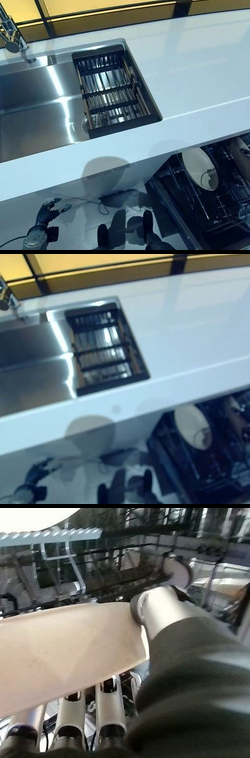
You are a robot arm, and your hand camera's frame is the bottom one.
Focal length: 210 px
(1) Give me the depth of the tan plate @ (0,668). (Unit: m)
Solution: Around 0.08 m.
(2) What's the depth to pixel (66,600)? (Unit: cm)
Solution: Around 29 cm.
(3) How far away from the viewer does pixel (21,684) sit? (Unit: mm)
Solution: Around 83 mm.
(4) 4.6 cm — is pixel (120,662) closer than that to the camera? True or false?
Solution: False.
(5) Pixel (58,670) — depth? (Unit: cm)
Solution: Around 9 cm.
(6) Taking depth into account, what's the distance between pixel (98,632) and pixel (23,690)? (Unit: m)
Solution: Around 0.04 m.
